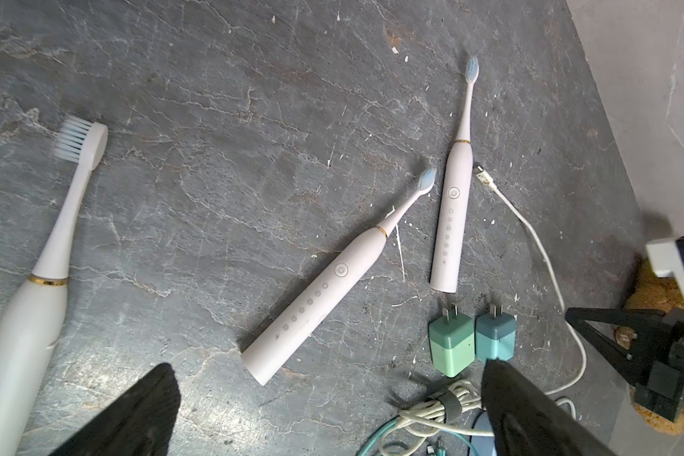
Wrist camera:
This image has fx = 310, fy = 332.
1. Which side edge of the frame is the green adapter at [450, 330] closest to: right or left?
right
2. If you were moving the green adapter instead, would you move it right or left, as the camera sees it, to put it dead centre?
left
